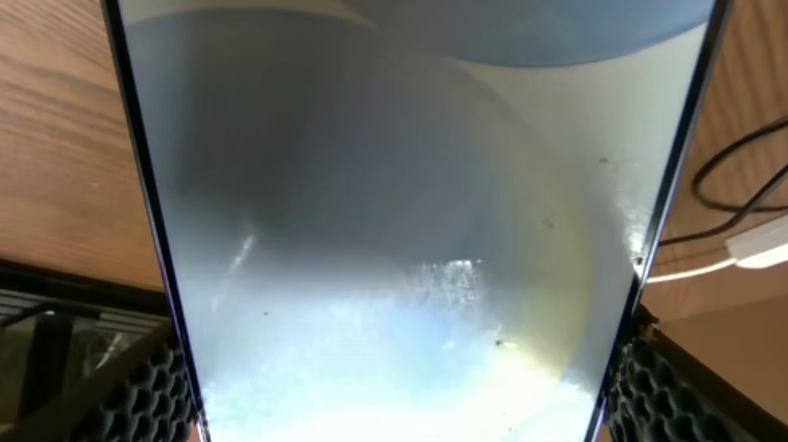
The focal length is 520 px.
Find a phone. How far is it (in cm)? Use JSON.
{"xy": [415, 49], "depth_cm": 6.4}
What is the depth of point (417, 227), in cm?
7.6
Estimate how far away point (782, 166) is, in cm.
35.9
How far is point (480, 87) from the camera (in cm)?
6.6
